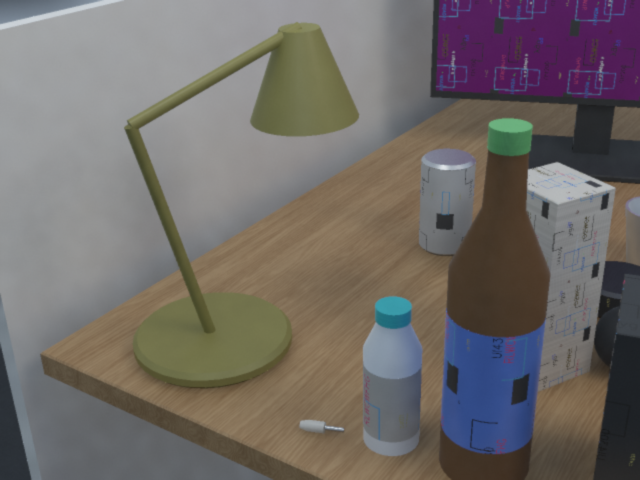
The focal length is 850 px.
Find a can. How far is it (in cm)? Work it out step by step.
Location: (446, 200)
Edges: (445, 255), (448, 149)
Apparent size = √((448 - 445)² + (255 - 149)²) = 106 px
True size ≈ 13.2 cm
Depth = focal length · true size / apparent size = 850 · 13.2 / 106 = 105.8 cm
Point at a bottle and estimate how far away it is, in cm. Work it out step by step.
Location: (495, 323)
Edges: (447, 297), (546, 302)
Apparent size = √((546 - 447)² + (302 - 297)²) = 99 px
True size ≈ 7.3 cm
Depth = focal length · true size / apparent size = 850 · 7.3 / 99 = 62.7 cm
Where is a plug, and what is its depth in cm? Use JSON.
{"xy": [318, 426], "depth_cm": 75.8}
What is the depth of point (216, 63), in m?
1.070
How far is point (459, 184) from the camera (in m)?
1.017
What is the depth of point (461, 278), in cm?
62.4
